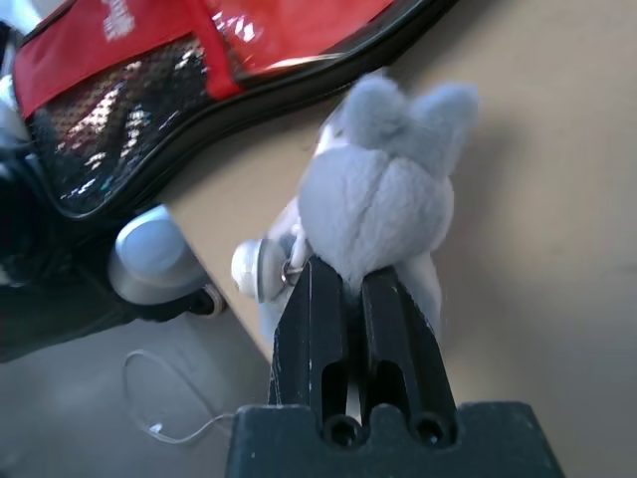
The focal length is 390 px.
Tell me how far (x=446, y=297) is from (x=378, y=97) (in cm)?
8.6

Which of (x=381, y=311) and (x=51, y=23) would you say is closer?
(x=381, y=311)

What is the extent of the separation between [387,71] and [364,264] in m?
0.096

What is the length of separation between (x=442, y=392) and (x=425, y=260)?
0.044m

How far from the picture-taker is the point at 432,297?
111 millimetres

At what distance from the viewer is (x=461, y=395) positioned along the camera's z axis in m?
0.150

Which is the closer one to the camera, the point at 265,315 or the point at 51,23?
the point at 265,315

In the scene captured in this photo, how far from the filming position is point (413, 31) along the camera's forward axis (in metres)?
0.146

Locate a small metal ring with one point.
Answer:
(287,273)

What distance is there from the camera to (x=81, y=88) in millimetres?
201

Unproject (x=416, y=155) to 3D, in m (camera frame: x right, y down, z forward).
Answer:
(0.027, -0.022, 0.103)

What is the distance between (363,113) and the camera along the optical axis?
10.0cm

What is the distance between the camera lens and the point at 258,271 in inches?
4.40

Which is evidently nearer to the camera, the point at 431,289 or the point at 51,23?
the point at 431,289

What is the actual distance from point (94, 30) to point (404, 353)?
0.721 ft

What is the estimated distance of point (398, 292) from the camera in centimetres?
9.3

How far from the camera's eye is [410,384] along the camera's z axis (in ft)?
0.235

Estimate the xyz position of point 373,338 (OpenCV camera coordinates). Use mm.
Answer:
(13, 21, 81)
